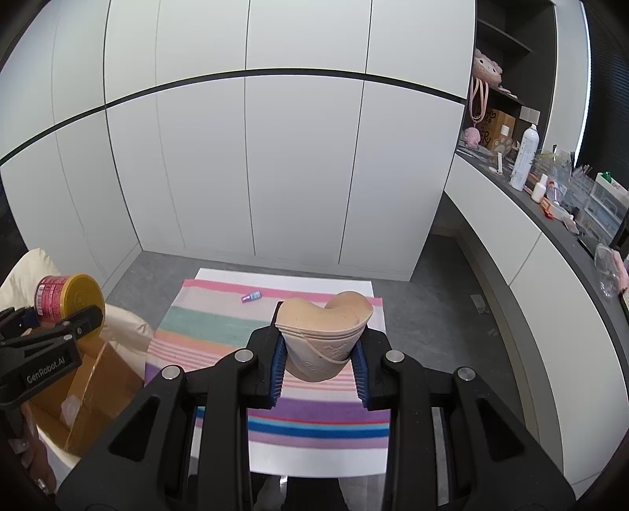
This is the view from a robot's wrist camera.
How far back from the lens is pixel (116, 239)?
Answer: Depth: 45.2 inches.
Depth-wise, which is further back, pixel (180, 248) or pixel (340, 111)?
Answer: Pixel (180, 248) is the more distant one.
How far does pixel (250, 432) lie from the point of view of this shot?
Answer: Estimated at 14.5 inches.
